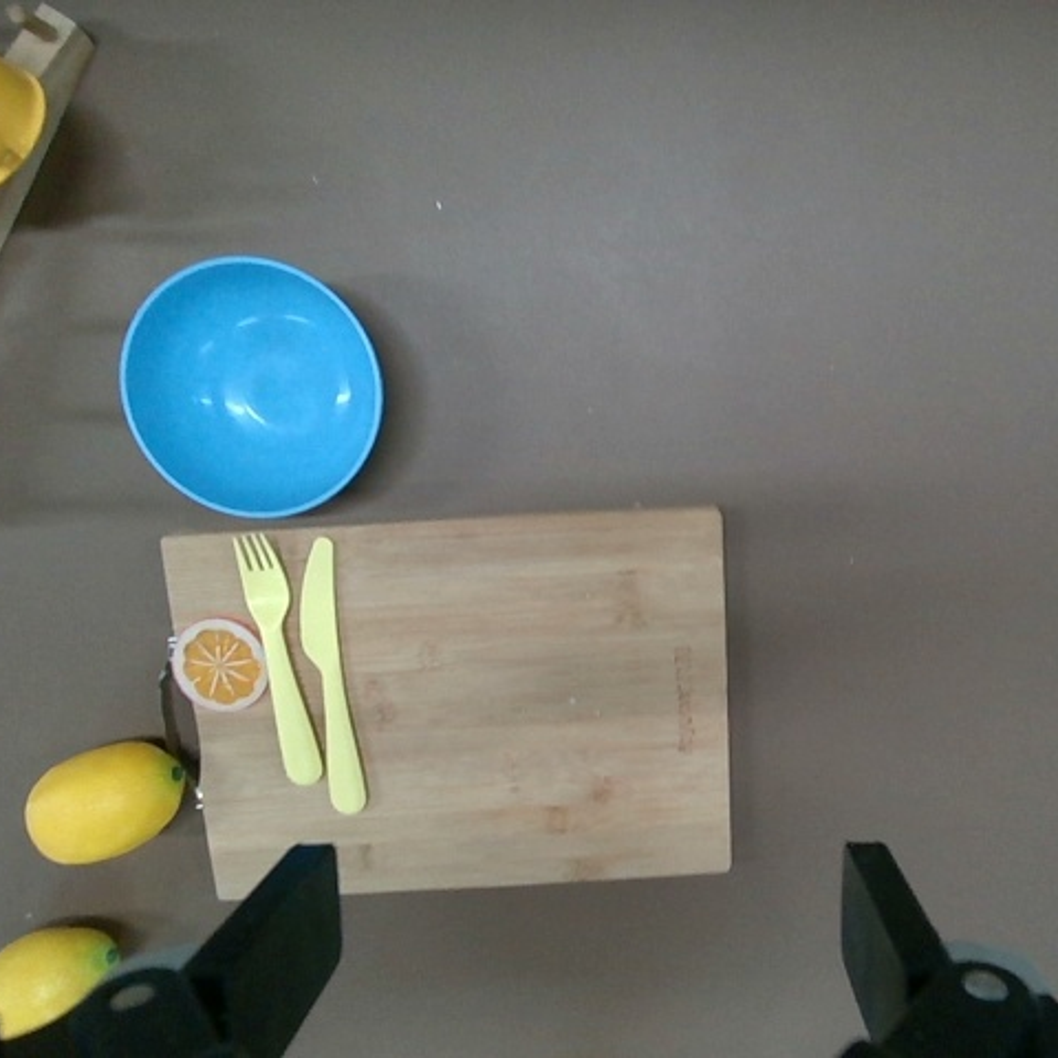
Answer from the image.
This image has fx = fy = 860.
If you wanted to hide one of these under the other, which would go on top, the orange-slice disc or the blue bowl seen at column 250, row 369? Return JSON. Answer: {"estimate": "the blue bowl"}
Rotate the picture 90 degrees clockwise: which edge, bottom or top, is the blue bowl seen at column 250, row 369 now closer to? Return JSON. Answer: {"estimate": "top"}
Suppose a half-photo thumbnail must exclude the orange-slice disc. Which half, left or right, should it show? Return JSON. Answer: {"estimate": "right"}
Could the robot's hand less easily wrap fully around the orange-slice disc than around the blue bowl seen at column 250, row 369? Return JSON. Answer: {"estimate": "no"}
